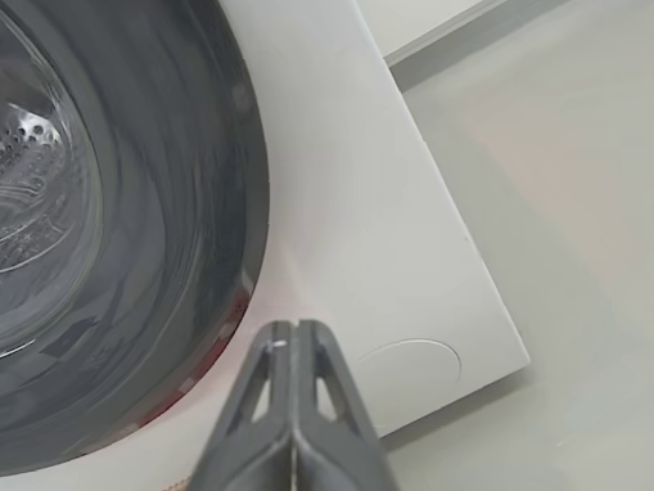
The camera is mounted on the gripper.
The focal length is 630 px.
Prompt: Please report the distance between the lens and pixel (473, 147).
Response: 36.5 inches

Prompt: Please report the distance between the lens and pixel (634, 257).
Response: 25.1 inches

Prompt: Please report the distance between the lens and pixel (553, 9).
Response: 42.9 inches

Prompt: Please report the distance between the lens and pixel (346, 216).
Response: 17.7 inches

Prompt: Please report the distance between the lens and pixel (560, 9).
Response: 42.8 inches

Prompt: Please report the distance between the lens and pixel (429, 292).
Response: 19.7 inches

